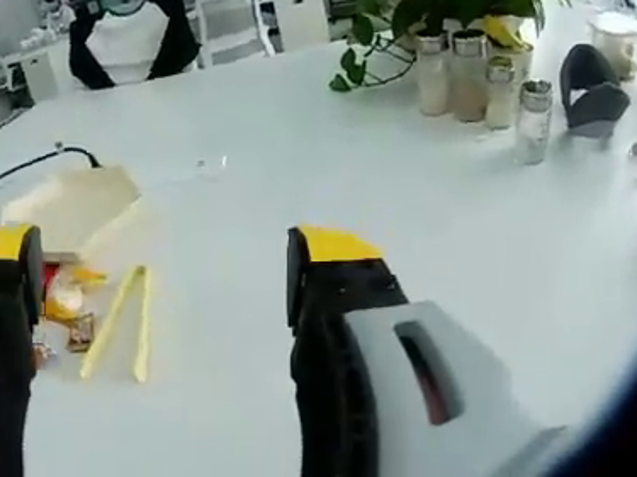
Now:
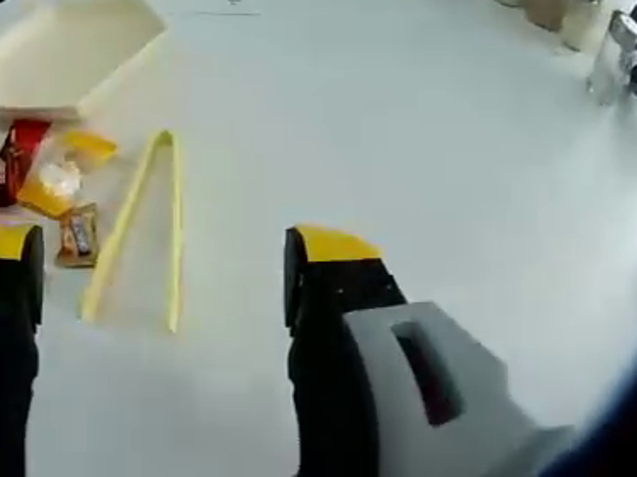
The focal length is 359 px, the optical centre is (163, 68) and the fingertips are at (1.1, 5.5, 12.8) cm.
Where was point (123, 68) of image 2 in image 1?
[110, 225]
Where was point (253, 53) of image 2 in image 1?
[209, 207]
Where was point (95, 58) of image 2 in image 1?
[90, 218]
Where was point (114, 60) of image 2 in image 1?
[104, 219]
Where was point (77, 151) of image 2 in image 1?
[79, 280]
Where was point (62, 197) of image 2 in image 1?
[69, 309]
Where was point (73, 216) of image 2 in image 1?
[78, 321]
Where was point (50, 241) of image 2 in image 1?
[59, 336]
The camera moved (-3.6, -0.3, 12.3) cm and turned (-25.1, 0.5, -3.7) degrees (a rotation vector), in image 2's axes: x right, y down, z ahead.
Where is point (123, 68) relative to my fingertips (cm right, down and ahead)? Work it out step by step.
In image 1: (110, 225)
Lens distortion: too large to triangulate
Depth ≈ 29.1 cm
Right of the camera = (x - centre x) * depth / focal length = (123 - 163) * 29.1 / 359 = -3.2 cm
Down from the camera = (y - centre y) * depth / focal length = (68 - 68) * 29.1 / 359 = 0.0 cm
From the fingertips = (right, down, depth) - fingertips = (-3.2, 0.0, 29.1) - (1.1, 5.5, 12.8) = (-4.3, -5.5, 16.3) cm
Is that point where the fingertips would close? no
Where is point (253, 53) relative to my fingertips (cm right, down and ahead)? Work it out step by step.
In image 1: (209, 207)
Lens distortion: small
With the camera's turn undone = (209, 207) rotated by (25.1, -0.5, 3.7) degrees = (199, 46)
Parallax in x = 199 - 253 = -54 px
Pixels from centre = 199 - 163 = 36 px
Depth = (focal length * move right - pixels from centre * move ahead) / parallax = (359 * (-3.6) - 36 * 12.3) / (-54) = (-1292.4 - 442.8) / (-54) = -1735.2 / (-54) = 32.1 cm
Right of the camera ≈ 8.3 cm
Down from the camera ≈ -1.4 cm
From the fingertips = (right, down, depth) - fingertips = (8.3, -1.4, 32.1) - (1.1, 5.5, 12.8) = (7.2, -6.9, 19.3) cm
Is that point where the fingertips would close? no
